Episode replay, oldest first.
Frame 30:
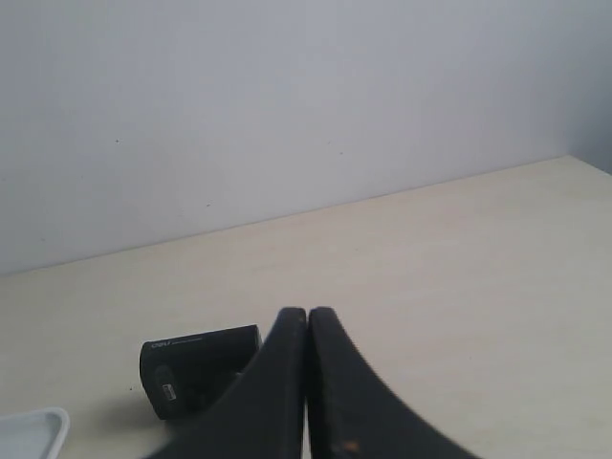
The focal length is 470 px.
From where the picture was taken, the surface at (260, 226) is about 69cm away.
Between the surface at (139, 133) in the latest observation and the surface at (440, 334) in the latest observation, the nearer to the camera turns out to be the surface at (440, 334) in the latest observation.
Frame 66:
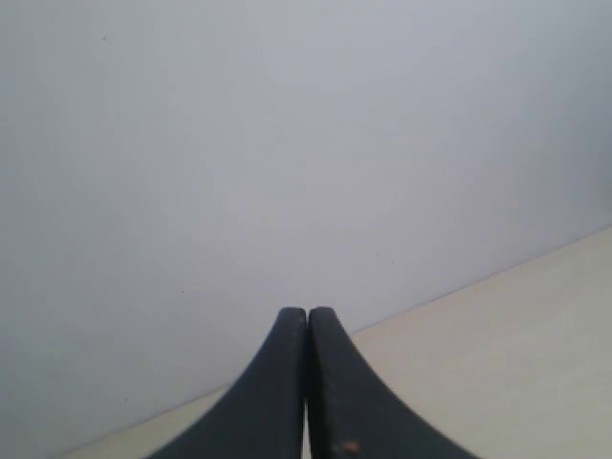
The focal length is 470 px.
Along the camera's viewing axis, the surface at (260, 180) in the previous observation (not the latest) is 68cm out.
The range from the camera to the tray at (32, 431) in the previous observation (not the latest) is 41cm.
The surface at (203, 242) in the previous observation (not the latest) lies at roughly 68cm from the camera.
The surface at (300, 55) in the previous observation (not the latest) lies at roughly 60cm from the camera.
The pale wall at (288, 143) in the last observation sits 63cm from the camera.
